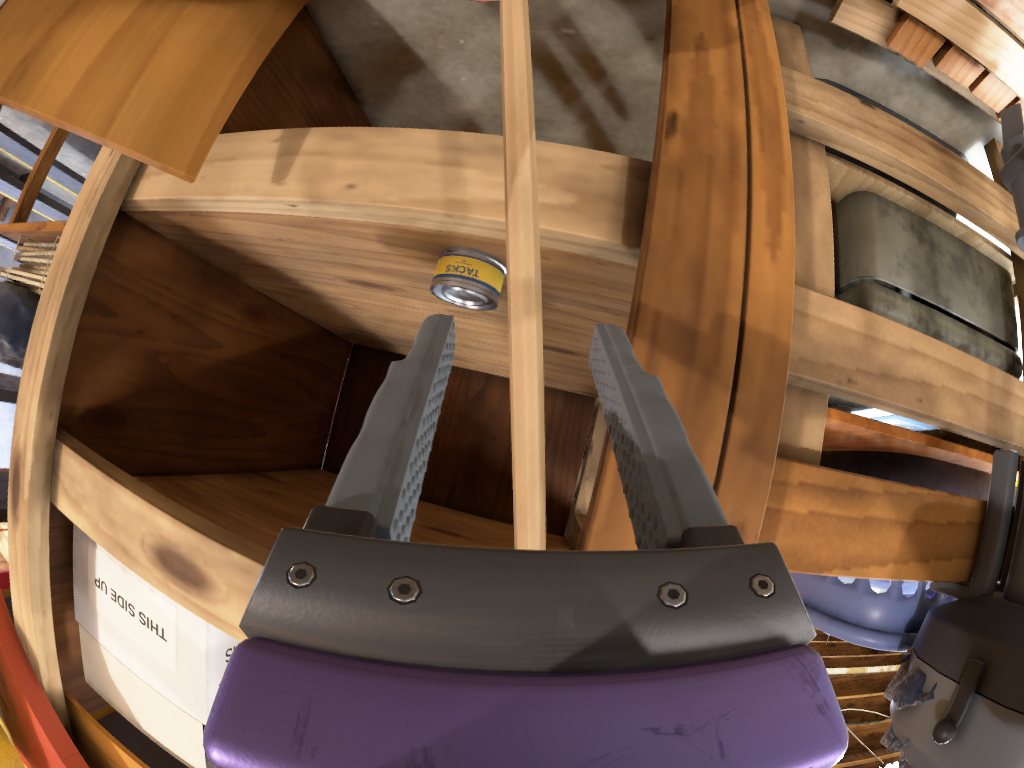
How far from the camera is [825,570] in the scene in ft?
1.055

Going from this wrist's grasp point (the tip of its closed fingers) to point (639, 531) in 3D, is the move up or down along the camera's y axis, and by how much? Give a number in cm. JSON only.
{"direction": "down", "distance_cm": 5.0}

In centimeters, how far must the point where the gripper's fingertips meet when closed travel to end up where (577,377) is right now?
81.9

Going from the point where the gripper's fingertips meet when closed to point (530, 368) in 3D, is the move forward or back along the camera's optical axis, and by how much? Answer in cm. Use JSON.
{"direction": "forward", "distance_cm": 6.2}

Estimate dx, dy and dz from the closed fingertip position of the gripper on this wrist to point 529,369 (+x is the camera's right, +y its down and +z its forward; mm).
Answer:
(5, 9, 62)

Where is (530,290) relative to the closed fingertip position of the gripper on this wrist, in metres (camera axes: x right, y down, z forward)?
(0.005, -0.031, 0.058)

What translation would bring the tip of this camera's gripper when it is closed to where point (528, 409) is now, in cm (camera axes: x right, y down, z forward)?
(0.4, 3.0, 6.4)

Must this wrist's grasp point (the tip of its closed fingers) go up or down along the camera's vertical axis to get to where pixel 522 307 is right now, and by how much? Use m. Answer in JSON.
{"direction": "up", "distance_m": 0.022}

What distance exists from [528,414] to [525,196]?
11.4cm

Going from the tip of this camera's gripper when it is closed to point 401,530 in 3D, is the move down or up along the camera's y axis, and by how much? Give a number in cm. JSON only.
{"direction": "down", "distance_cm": 4.7}

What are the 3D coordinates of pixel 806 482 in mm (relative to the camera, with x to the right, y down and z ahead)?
(263, 88, 336)

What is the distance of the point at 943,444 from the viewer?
395 mm

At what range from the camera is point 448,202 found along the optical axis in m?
0.348

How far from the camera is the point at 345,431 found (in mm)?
1273

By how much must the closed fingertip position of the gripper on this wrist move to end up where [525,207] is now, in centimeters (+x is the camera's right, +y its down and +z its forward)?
(0.3, -7.4, 5.3)

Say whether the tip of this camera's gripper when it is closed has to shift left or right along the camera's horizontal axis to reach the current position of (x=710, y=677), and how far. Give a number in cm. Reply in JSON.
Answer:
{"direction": "right", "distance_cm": 2.0}

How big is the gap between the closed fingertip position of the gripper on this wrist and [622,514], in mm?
149

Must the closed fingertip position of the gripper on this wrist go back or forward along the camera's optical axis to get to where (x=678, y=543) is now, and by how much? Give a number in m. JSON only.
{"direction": "back", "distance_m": 0.089}
